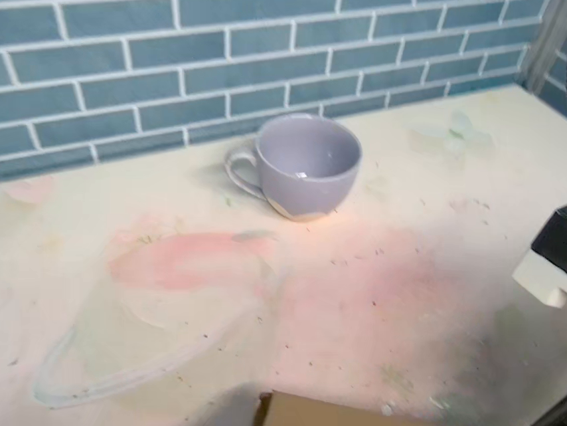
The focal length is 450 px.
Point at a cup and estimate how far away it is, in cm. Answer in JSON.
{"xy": [302, 154], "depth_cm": 54.2}
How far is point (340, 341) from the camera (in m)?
0.410
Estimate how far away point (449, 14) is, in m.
0.698
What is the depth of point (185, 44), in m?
0.555
